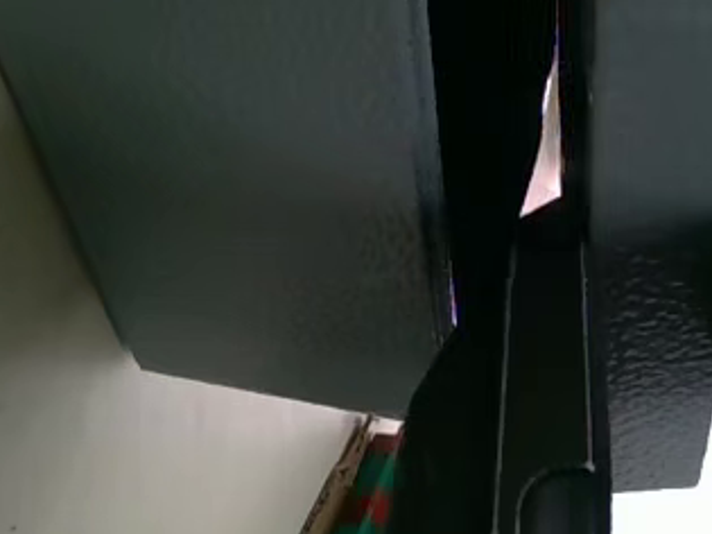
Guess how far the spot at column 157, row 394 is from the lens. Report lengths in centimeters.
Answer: 12.8 cm.
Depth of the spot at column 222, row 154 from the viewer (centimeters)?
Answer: Maybe 8.6 cm.
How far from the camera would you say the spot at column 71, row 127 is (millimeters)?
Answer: Maybe 90 mm.
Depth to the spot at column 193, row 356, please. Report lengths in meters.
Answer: The camera is 0.112 m from the spot at column 193, row 356.
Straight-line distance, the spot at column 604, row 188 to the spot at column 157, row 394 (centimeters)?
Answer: Close to 7.2 cm.
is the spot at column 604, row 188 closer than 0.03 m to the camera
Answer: no
